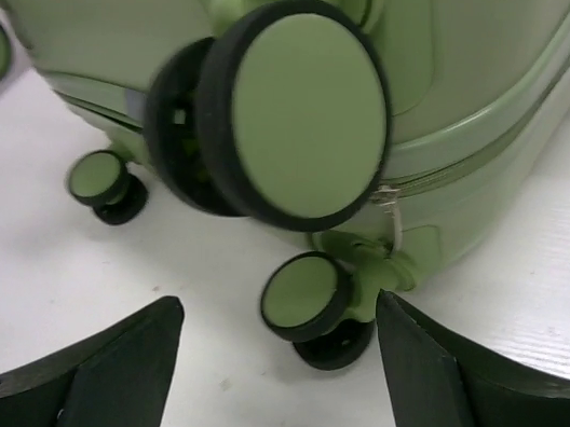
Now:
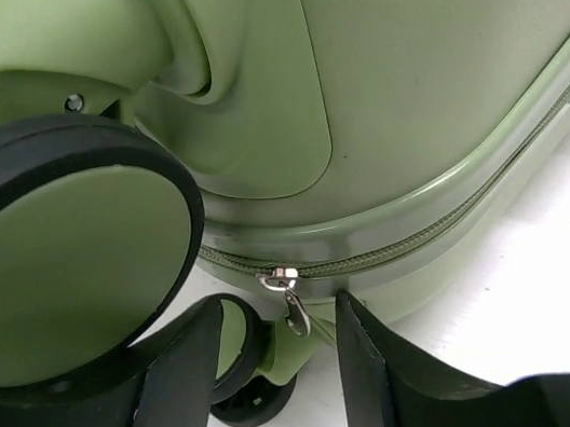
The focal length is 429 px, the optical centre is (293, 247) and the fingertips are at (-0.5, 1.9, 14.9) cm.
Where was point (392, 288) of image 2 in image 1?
[461, 210]
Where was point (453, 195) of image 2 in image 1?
[509, 113]
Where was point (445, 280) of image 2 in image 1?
[495, 215]
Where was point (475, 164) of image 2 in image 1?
[522, 90]
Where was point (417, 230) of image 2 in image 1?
[484, 144]
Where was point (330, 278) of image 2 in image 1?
[421, 194]
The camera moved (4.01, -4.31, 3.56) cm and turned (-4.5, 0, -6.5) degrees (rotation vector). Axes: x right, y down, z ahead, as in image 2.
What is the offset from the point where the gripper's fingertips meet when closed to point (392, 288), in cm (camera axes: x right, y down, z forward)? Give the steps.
Same point in image 1: (461, 210)
Lens distortion: small
Without the rotation = (461, 210) rotated by (4.5, 0, 6.5) degrees = (467, 195)
Parallax in y = 195 - 288 = -93 px
Pixels from centre = 195 - 247 = -52 px
Depth = (focal length · move down - pixels from centre · move ahead) / parallax = (429 · (-4.31) - (-52) · 3.56) / (-93) = (-1848.99 - (-185.12)) / (-93) = -1663.87 / (-93) = 17.9 cm
Right of the camera = (x - centre x) · depth / focal length = (392 - 293) · 17.9 / 429 = 4.1 cm
Down from the camera = (y - centre y) · depth / focal length = (288 - 247) · 17.9 / 429 = 1.7 cm
From the fingertips = (right, down, depth) - fingertips = (4.1, 1.7, 17.9) - (-0.5, 1.9, 14.9) = (4.6, -0.2, 3.0) cm
Between the fingers? no
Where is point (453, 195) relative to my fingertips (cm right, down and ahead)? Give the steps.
Same point in image 1: (509, 113)
Lens distortion: small
Without the rotation = (509, 113) rotated by (4.5, 0, 6.5) degrees = (531, 101)
Parallax in y = 101 - 195 = -94 px
Pixels from centre = 101 - 247 = -146 px
Depth = (focal length · move down - pixels from centre · move ahead) / parallax = (429 · (-4.31) - (-146) · 3.56) / (-94) = (-1848.99 - (-519.76)) / (-94) = -1329.23 / (-94) = 14.1 cm
Right of the camera = (x - centre x) · depth / focal length = (453 - 293) · 14.1 / 429 = 5.3 cm
Down from the camera = (y - centre y) · depth / focal length = (195 - 247) · 14.1 / 429 = -1.7 cm
From the fingertips = (right, down, depth) - fingertips = (5.3, -1.7, 14.1) - (-0.5, 1.9, 14.9) = (5.8, -3.6, -0.8) cm
Between the fingers? no
